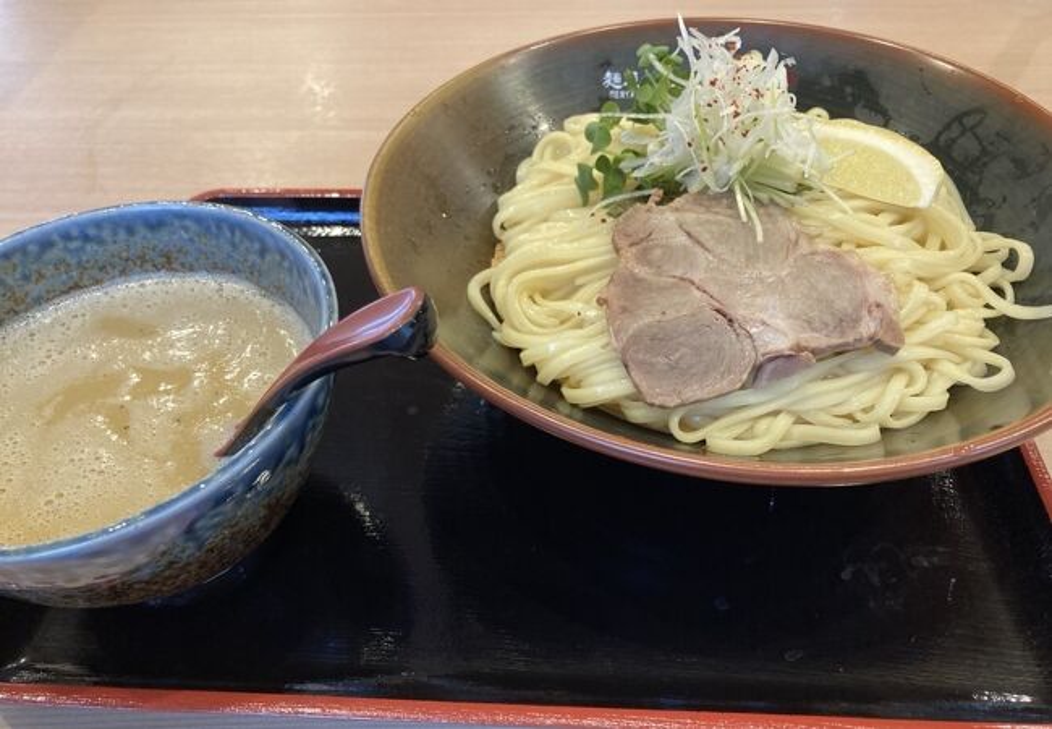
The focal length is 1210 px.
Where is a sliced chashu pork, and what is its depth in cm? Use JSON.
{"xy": [732, 298], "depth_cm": 40.8}
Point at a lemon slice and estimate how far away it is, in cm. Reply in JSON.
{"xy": [878, 164], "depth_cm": 45.7}
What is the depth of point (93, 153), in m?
0.589
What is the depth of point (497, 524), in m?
0.387
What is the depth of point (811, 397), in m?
0.403
